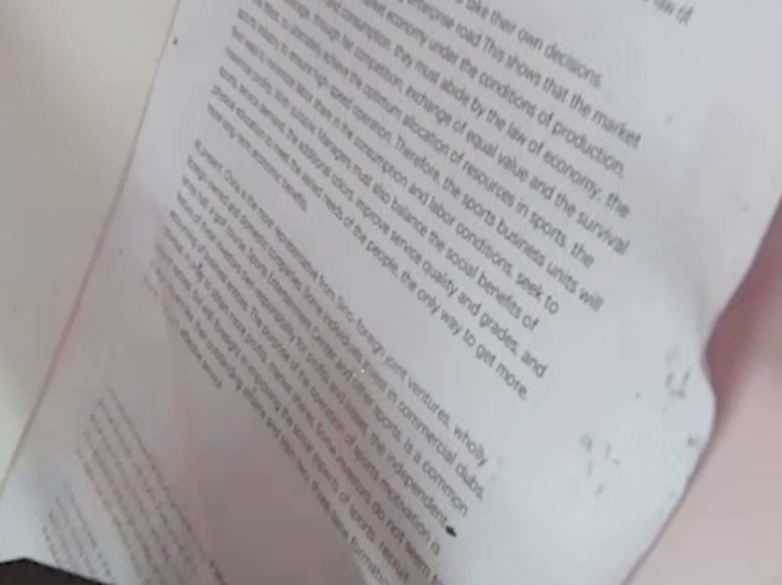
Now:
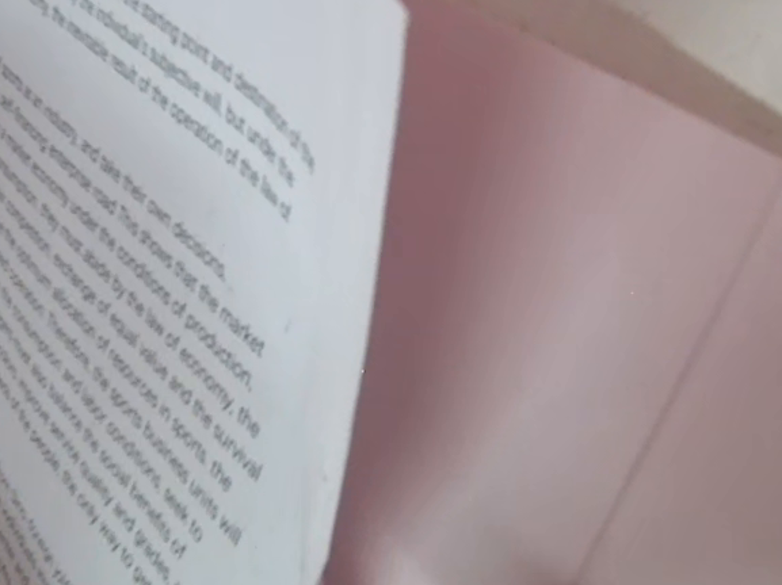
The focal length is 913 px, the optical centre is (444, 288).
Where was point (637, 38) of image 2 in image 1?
out of view
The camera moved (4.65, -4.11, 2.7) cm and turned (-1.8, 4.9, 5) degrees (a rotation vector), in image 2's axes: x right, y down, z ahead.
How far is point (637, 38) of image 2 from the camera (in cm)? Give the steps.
Same point in image 1: out of view, so can't triangulate
Depth ≈ 10.6 cm
